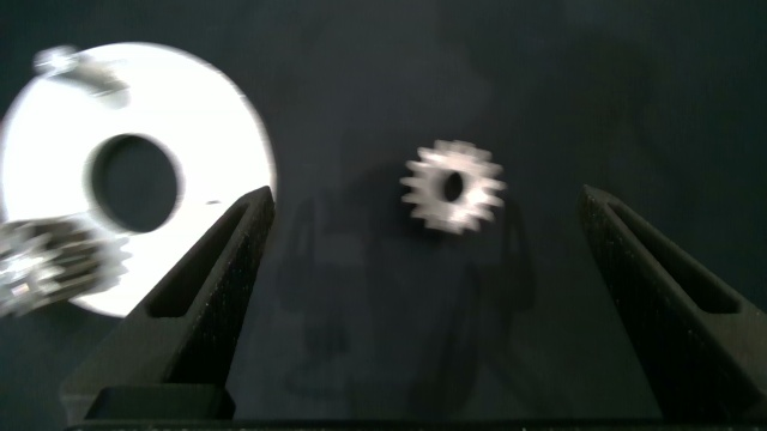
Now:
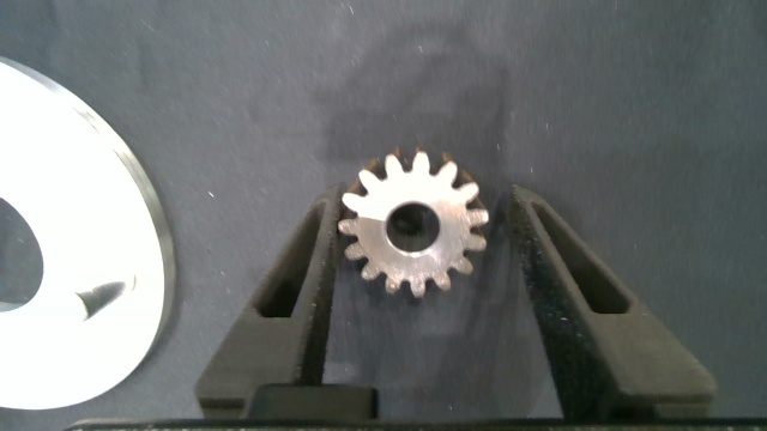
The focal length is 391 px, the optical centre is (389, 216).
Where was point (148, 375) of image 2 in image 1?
hidden
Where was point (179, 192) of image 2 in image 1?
[290, 159]
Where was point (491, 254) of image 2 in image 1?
[499, 225]
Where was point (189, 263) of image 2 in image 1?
[285, 212]
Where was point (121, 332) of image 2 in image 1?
hidden
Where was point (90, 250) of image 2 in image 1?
[220, 191]
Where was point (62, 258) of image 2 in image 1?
[198, 194]
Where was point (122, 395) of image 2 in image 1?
hidden
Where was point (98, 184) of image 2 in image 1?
[240, 145]
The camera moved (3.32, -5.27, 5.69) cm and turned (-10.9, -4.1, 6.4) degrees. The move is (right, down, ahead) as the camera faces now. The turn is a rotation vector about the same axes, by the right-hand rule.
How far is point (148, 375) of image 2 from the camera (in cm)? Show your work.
Match in image 1: hidden, so can't triangulate
Depth by eye: about 16.0 cm
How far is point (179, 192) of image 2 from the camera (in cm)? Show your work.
Match in image 1: (290, 159)
Lens distortion: small
With the camera's turn undone = (290, 159) rotated by (10.9, 4.1, -6.4) degrees = (306, 92)
Disparity in x = 306 - 179 = 127 px
Pixels from centre = 306 - 389 = -83 px
Depth = (focal length * move right - pixels from centre * move ahead) / disparity = (391 * 3.32 - (-83) * 5.69) / 127 = (1298.12 - (-472.27)) / 127 = 1770.39 / 127 = 13.9 cm
